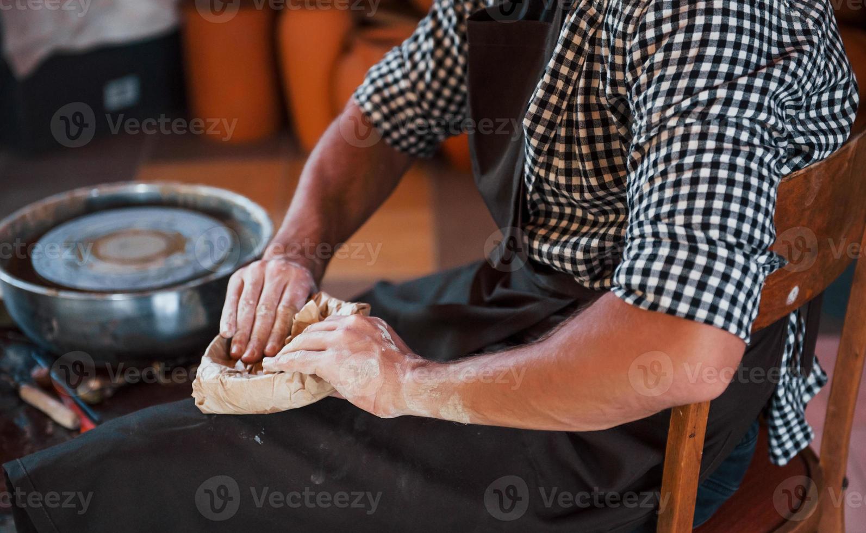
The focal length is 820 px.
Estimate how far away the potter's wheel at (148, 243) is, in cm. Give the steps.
Edge pixels: (30, 257), (238, 239)
Real span ≈ 30.8 cm
Apparent span = √((238 - 30)² + (257 - 239)²) = 209 px
Depth = focal length × real span / apparent span = 820 × 30.8 / 209 = 120.8 cm
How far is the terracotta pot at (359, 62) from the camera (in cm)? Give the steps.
Edge pixels: (417, 21), (334, 113)
Real span ≈ 42.4 cm
Apparent span = √((417 - 334)² + (113 - 21)²) = 124 px
Depth = focal length × real span / apparent span = 820 × 42.4 / 124 = 280.4 cm
